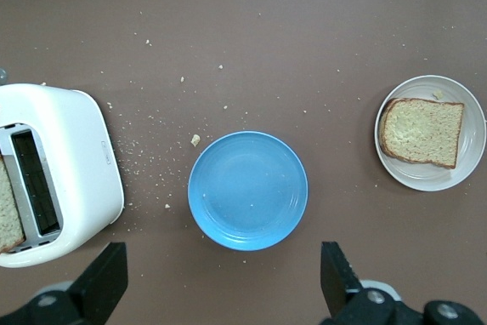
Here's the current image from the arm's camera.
Which direction, left or right, do you sweep the toaster to get it closer to the gripper, as the camera sees it? -> Right.
To place a caption next to the toaster outside the gap between the toaster and the gripper, should it sit to the right or left of the toaster? -> Left.
